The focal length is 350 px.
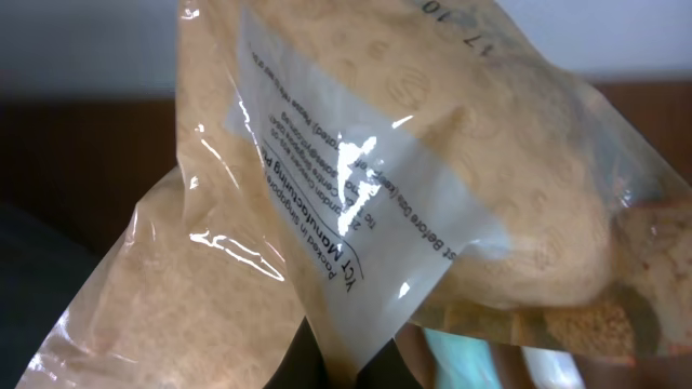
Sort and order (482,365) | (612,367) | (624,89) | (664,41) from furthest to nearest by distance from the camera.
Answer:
(624,89) → (664,41) → (612,367) → (482,365)

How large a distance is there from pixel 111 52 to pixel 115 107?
3.34 inches

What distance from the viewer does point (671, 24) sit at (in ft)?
1.654

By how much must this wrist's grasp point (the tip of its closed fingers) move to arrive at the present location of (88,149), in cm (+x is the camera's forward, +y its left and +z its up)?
(40.9, 37.4, 10.0)

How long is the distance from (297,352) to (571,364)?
439mm

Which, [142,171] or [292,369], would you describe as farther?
[142,171]

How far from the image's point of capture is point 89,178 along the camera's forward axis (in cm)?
48.9

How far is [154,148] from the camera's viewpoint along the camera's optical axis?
20.05 inches

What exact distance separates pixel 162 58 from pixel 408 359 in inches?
20.75

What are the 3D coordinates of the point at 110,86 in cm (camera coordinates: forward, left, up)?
(54.6, 37.1, 17.0)

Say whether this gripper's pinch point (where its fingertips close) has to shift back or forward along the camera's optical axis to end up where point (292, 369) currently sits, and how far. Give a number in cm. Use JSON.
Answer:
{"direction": "back", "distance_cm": 3.5}

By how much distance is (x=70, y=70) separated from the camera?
1.677 feet

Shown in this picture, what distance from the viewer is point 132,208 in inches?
18.73

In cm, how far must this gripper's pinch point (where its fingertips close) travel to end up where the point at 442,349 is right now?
35.0

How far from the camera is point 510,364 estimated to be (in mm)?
423

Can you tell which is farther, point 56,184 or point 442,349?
point 56,184

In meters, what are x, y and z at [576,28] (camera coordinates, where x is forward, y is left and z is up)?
(0.500, -0.332, 0.240)

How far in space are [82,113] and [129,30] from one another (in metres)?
0.164

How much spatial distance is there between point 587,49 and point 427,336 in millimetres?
499

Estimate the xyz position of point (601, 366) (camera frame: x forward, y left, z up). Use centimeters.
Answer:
(42.6, -31.3, -21.1)

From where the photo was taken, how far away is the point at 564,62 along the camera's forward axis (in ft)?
1.857

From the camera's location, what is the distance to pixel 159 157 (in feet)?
1.655

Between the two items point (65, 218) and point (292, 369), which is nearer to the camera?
point (292, 369)

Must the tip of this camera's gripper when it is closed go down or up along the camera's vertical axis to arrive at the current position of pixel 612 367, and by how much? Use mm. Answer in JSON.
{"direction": "down", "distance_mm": 178}

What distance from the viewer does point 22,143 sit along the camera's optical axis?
0.504 metres

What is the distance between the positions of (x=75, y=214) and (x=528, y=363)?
0.603 meters

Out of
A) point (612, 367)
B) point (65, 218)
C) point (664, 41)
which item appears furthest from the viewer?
point (664, 41)
